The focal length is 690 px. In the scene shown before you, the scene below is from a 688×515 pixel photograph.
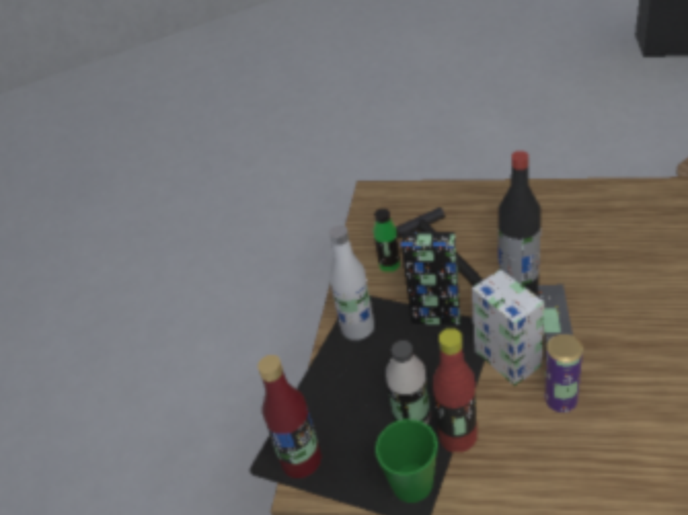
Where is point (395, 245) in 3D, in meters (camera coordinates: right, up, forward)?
(0.101, 0.023, 1.334)

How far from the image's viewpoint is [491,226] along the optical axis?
4.667 ft

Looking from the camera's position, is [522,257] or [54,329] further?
[54,329]

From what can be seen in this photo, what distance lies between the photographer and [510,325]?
1040 mm

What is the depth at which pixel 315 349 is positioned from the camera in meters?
1.262

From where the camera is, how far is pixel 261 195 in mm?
2912

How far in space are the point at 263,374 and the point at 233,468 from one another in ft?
3.812

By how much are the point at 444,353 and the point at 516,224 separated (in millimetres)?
317

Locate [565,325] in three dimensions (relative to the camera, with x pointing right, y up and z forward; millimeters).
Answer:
(379, -118, 1153)

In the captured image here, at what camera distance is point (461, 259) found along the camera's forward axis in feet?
4.364

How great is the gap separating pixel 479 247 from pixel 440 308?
0.219 metres

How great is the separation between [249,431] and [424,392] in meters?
1.137

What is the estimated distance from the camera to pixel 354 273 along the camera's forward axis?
1.164 meters

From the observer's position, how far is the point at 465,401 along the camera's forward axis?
98.2cm

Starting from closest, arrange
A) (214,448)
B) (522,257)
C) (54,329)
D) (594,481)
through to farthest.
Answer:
(594,481) → (522,257) → (214,448) → (54,329)

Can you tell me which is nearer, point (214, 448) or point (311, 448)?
point (311, 448)

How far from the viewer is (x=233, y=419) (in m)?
2.130
